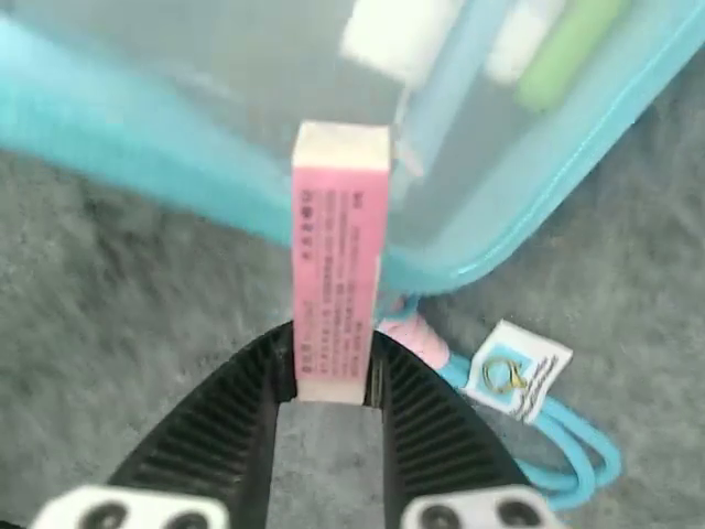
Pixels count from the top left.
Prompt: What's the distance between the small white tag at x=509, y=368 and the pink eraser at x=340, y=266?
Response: About 9.8 cm

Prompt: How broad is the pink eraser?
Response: About 1.6 cm

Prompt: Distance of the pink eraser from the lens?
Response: About 9.2 cm

